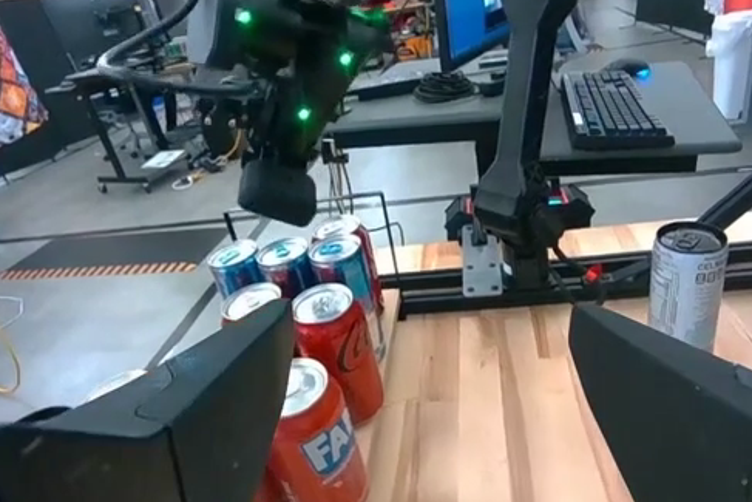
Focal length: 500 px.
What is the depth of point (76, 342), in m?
2.33
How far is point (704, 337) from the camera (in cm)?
44.9
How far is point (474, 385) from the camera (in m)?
0.53
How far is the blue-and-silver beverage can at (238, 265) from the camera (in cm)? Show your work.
Physical size ≈ 4.4 cm
Edge pixels: (214, 277), (254, 259)
Size in the image = √((254 − 214)² + (277 − 259)²) = 44 px
Distance = focal length × physical size / size in the image = 500 × 4.4 / 44 = 50.0 cm
